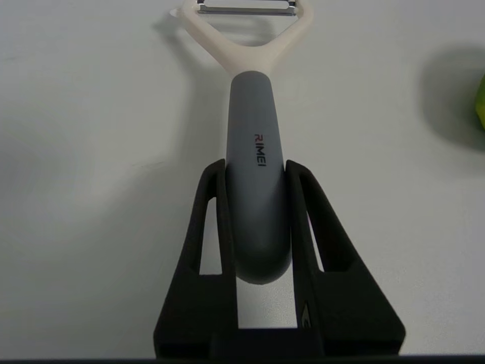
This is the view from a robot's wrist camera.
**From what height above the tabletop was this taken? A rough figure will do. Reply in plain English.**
The camera is at 16 centimeters.

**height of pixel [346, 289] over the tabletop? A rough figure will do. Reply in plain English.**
It's 9 centimeters up.

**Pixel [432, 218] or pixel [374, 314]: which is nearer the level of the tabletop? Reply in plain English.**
It's pixel [432, 218].

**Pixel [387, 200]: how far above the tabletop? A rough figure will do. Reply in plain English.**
Its height is 0 centimeters.

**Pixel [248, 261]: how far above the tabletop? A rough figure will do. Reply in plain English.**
It's 6 centimeters up.

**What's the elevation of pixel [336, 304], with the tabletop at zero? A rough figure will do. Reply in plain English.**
Its height is 9 centimeters.

